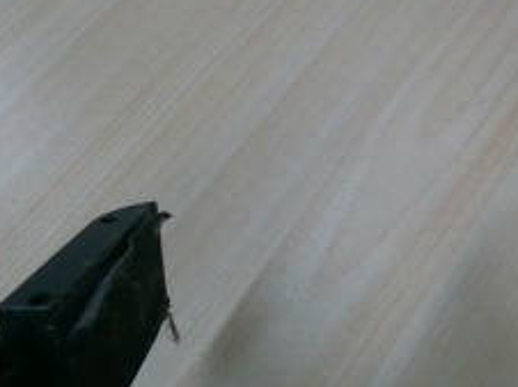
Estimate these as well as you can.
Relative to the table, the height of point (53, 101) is 0.000 m.
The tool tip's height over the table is 0.016 m.
